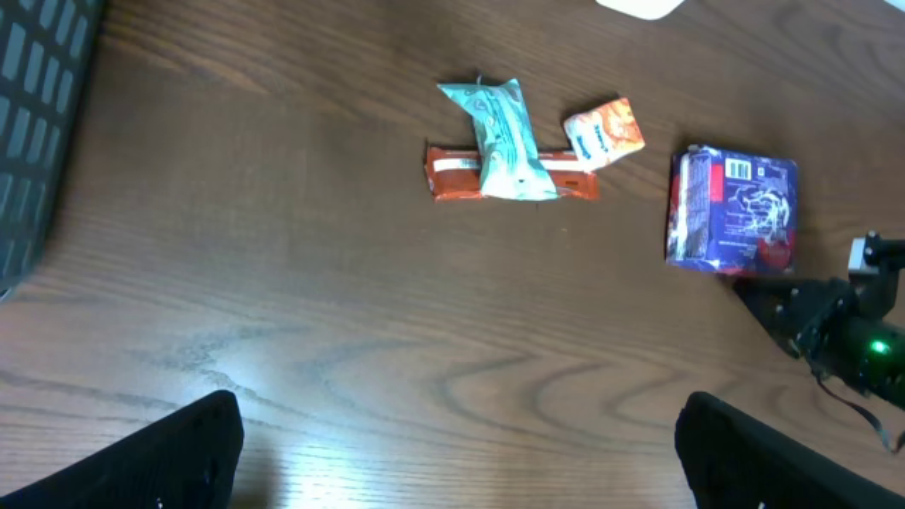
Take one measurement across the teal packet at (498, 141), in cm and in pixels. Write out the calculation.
Real span ≈ 10.5 cm
Edge pixels: (478, 83), (519, 199)
Span in the image = √((519 - 478)² + (199 - 83)²) = 123 px
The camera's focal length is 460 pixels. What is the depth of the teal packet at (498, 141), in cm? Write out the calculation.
Depth = focal length · real span / span in the image = 460 · 10.5 / 123 = 39.3 cm
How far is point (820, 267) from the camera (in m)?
0.586
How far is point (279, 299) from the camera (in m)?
0.377
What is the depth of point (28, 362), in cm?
32.4
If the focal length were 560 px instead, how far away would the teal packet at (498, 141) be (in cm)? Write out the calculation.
Depth = focal length · real span / span in the image = 560 · 10.5 / 123 = 47.8 cm
